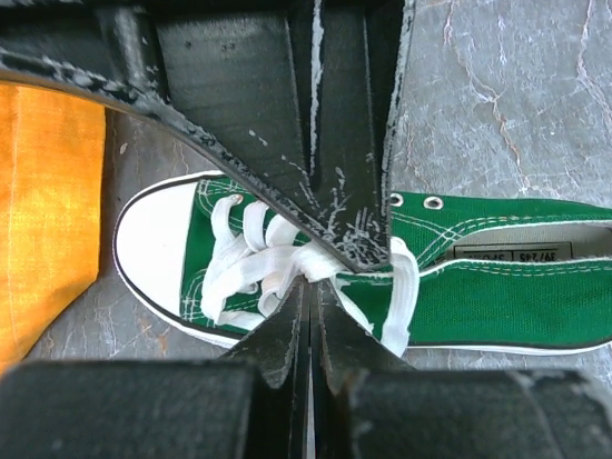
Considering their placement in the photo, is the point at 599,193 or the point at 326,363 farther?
the point at 599,193

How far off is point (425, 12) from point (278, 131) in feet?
0.639

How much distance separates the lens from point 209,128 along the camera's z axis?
4.04 inches

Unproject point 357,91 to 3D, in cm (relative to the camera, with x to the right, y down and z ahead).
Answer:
(1.4, -3.6, 11.4)

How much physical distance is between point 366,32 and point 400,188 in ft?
0.440

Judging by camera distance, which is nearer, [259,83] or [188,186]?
[259,83]

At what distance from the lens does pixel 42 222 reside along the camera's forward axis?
253mm

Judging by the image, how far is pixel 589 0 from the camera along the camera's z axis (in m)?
0.228

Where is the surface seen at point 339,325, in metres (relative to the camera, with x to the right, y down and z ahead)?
(0.008, 0.022, 0.100)

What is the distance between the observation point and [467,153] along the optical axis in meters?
0.229

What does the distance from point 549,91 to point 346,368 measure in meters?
0.214

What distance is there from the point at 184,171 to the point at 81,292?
10.3cm

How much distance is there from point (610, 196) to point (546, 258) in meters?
0.070

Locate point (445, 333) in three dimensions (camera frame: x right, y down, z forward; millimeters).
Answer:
(59, 44, 182)

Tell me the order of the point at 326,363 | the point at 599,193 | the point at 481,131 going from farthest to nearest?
the point at 481,131, the point at 599,193, the point at 326,363

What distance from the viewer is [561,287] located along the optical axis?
0.158 m

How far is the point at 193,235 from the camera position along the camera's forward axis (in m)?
0.217

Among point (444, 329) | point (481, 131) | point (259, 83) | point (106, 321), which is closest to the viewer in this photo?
point (259, 83)

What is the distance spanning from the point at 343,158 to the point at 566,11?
0.650ft

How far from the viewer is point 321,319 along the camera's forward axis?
10.4 cm

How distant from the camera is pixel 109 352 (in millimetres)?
267

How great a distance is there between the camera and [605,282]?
0.148 m

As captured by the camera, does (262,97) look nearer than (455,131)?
Yes
